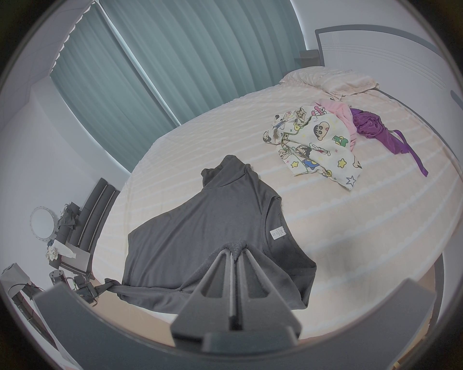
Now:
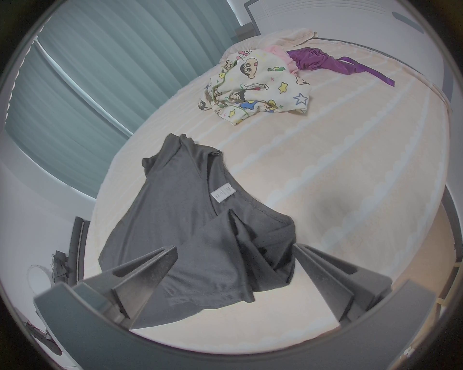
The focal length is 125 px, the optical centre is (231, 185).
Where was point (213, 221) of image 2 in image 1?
[267, 252]
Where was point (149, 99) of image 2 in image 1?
[204, 96]
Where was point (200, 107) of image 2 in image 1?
[265, 139]
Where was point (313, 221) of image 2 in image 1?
[327, 269]
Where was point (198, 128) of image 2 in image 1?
[260, 160]
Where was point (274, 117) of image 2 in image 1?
[327, 183]
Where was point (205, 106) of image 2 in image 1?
[269, 141]
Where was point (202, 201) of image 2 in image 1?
[259, 232]
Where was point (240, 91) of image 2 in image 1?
[307, 147]
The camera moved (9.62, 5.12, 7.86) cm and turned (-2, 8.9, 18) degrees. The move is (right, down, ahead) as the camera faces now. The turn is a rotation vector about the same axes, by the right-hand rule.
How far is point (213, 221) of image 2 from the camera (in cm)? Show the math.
Same point in image 1: (267, 252)
Lens distortion: too large to triangulate
Depth by eye ≈ 16.9 cm
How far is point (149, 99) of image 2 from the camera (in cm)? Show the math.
Same point in image 1: (204, 96)
Lens distortion: too large to triangulate
Depth by eye ≈ 106.0 cm
